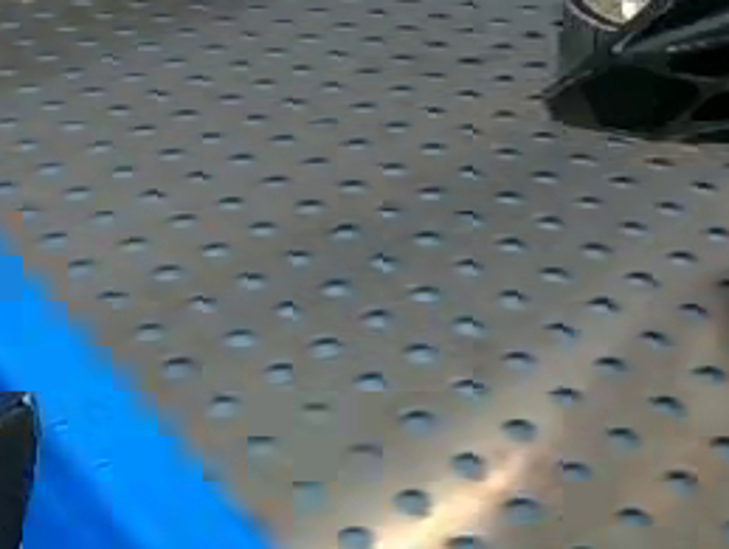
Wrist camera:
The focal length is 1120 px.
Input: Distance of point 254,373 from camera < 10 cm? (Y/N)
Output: N
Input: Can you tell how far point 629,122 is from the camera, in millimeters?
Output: approx. 183 mm
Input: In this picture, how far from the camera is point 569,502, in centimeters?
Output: approx. 22.8 cm
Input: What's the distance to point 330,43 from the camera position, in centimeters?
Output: approx. 38.0 cm
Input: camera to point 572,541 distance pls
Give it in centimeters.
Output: approx. 22.1 cm
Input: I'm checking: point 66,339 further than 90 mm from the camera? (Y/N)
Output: Y
